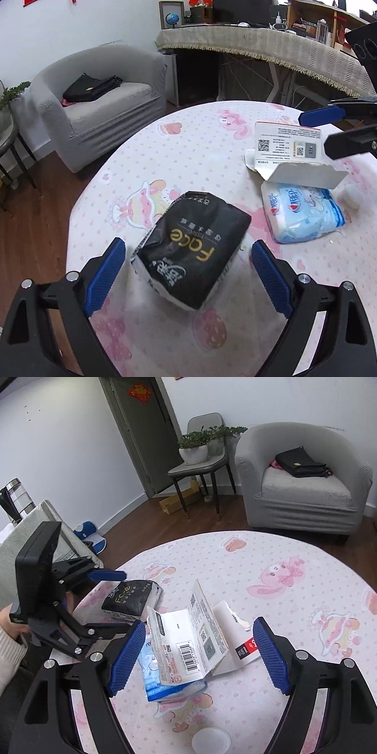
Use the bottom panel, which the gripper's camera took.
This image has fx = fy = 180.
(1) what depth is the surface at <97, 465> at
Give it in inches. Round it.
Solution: Looks like 63 inches.
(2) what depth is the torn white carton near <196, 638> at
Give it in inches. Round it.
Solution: Looks like 6 inches.
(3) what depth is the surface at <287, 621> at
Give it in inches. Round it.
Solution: Looks like 6 inches.
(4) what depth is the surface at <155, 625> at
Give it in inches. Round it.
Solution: Looks like 6 inches.
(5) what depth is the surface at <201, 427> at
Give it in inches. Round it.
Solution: Looks like 42 inches.
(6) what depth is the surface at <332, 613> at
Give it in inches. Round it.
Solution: Looks like 5 inches.
